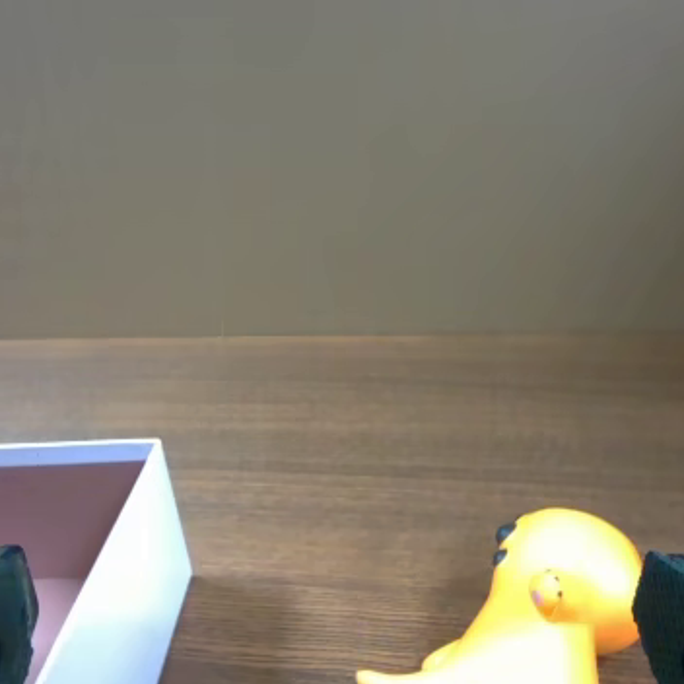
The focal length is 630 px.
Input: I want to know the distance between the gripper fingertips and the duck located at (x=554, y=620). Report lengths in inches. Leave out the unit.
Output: 6.9
